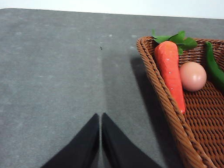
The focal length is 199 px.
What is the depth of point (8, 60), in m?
0.40
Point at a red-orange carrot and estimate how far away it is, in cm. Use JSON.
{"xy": [171, 71], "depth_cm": 31.5}
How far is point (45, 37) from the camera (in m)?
0.51
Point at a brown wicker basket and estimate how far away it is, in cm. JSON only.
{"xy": [167, 115], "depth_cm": 21.9}
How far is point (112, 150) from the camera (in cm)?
8.0
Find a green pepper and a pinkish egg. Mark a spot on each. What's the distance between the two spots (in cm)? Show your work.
Green pepper: pixel (222, 77), depth ≈ 33.5 cm
Pinkish egg: pixel (193, 76), depth ≈ 31.1 cm
Difference across the image ≈ 5.9 cm
Depth difference = 33.5 − 31.1 = 2.4 cm
Straight-line distance = √(difference across the image² + depth difference²) = √(5.9² + 2.4²) = 6.4 cm
